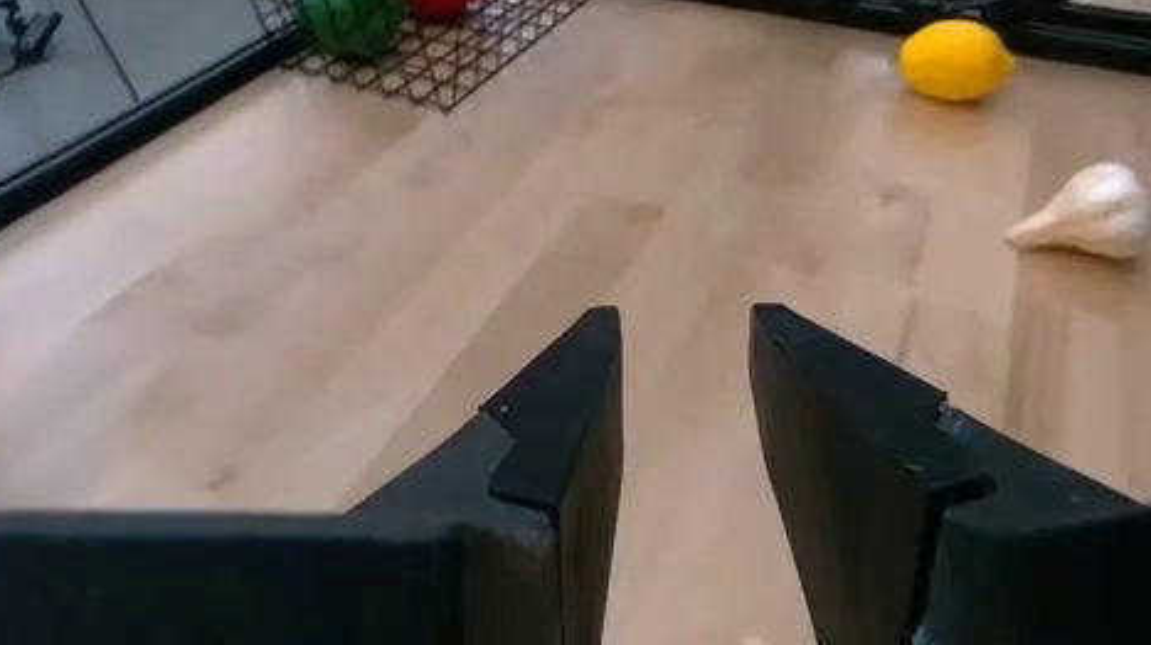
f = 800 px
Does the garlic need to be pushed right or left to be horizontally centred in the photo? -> left
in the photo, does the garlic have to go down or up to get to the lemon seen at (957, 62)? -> up
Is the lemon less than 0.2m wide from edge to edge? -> Yep
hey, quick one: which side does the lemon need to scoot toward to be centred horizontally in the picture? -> left
